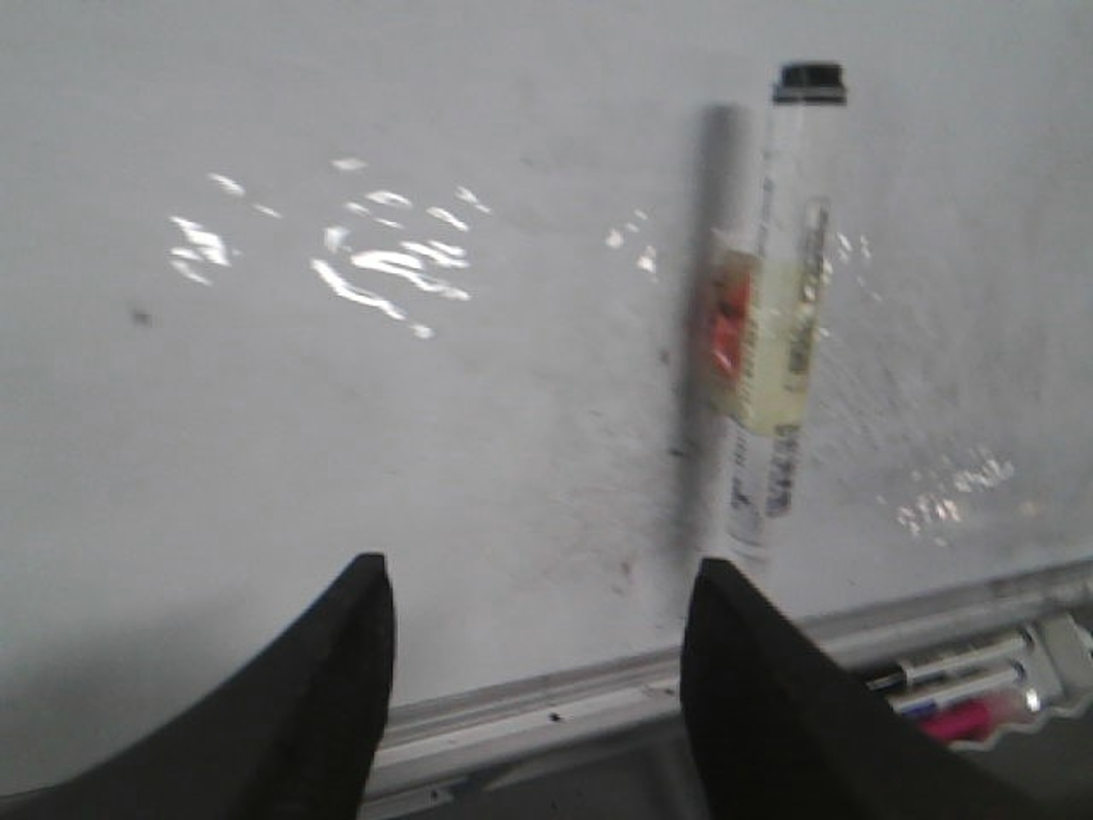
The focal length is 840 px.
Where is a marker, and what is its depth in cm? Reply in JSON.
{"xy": [788, 282], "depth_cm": 19.2}
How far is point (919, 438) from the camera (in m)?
0.261
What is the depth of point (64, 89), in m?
0.138
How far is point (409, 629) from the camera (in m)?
0.193
